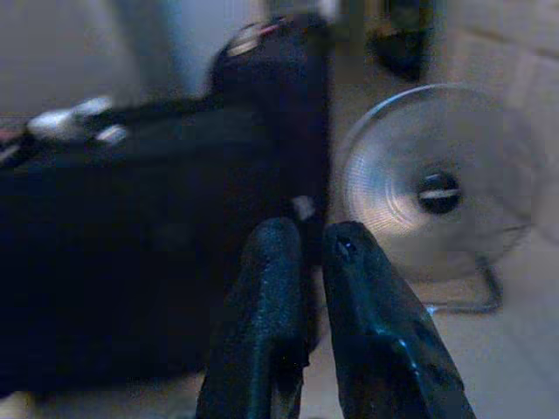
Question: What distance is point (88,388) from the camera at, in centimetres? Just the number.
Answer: 88

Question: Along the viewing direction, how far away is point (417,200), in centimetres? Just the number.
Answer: 81

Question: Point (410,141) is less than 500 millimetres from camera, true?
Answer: No

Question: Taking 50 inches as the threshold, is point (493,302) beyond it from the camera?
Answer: No

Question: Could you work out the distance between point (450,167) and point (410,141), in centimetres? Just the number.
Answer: 10

